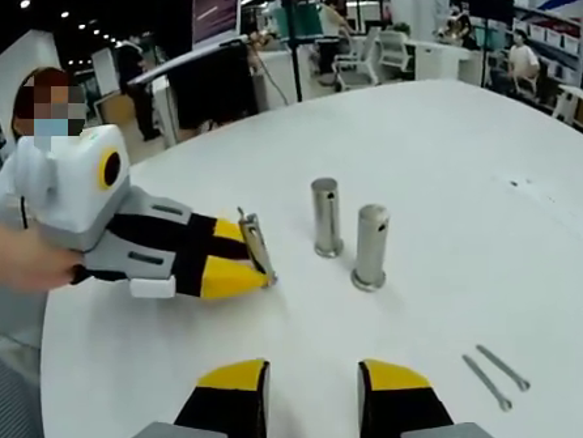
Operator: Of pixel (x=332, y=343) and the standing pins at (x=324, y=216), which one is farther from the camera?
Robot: standing pins at (x=324, y=216)
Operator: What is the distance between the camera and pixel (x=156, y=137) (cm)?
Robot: 310.5
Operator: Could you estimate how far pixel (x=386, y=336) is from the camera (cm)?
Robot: 16.5
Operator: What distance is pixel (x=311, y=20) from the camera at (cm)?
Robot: 142.6
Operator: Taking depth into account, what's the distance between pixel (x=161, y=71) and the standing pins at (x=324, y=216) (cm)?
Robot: 46.9
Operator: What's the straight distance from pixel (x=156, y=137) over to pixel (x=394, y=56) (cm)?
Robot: 327.8
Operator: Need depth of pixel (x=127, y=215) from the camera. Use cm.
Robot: 18.3
